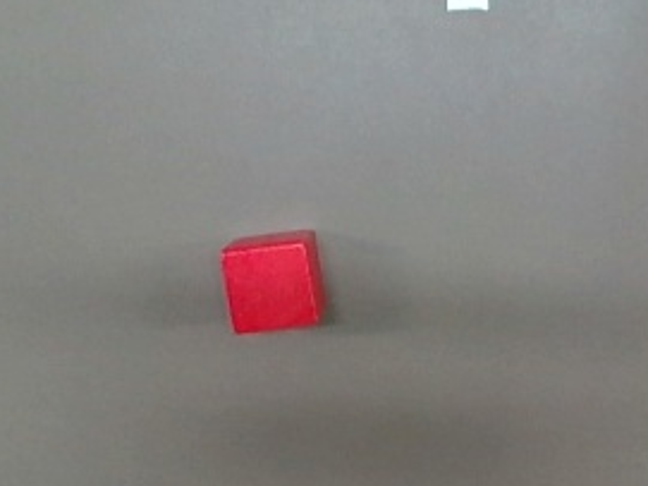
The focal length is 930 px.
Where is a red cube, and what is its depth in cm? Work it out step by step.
Pixel: (271, 286)
Edges: (266, 235), (280, 332)
Size in the image = √((280 - 266)² + (332 - 235)²) = 98 px
Physical size ≈ 5.6 cm
Depth = focal length × physical size / size in the image = 930 × 5.6 / 98 = 53.1 cm
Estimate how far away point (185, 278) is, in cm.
56.6
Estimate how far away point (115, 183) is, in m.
0.555
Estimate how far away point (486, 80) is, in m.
0.544
